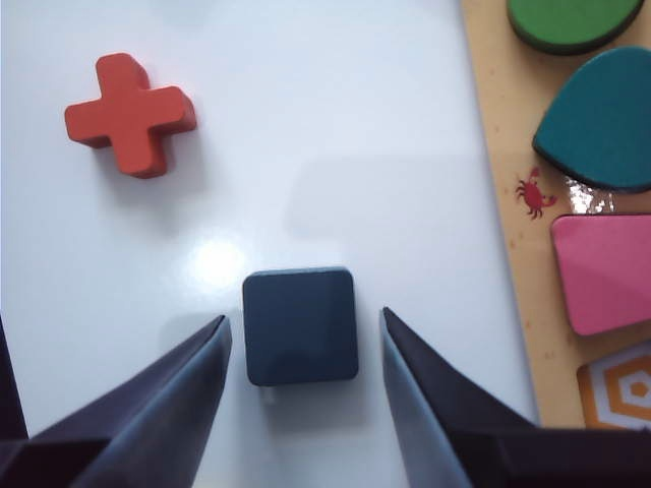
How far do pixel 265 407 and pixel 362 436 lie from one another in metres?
0.03

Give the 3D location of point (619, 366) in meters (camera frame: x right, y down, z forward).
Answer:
(0.091, 0.039, 0.146)

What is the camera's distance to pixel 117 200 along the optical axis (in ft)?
0.51

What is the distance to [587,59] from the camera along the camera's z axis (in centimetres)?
14.0

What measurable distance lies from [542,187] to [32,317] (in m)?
0.17

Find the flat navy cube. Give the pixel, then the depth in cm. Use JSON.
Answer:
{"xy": [301, 325], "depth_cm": 14.4}

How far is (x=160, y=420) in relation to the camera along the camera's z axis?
0.08 metres

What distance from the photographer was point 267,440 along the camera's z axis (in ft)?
0.52

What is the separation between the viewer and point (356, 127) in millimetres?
155

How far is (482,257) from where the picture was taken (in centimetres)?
15.4

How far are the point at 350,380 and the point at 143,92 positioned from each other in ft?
0.37

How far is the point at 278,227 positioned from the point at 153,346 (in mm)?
59

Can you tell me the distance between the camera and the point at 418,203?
0.509ft

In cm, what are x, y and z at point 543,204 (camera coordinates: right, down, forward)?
(6.6, -1.2, 14.3)

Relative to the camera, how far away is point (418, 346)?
0.10 metres
